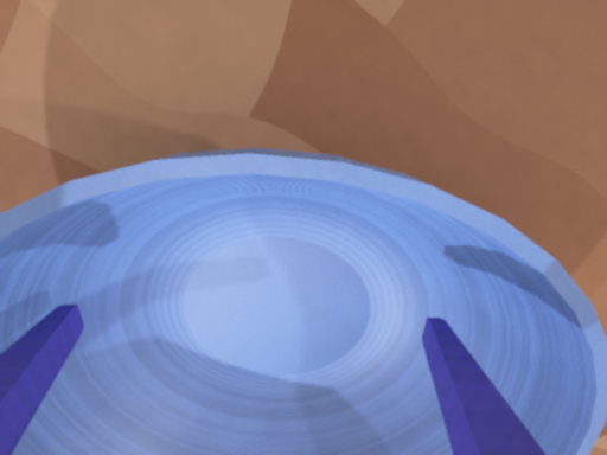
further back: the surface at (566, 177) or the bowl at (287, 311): the bowl at (287, 311)
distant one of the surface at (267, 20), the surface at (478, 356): the surface at (478, 356)
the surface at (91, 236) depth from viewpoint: 96 mm
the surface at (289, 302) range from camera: 134 mm
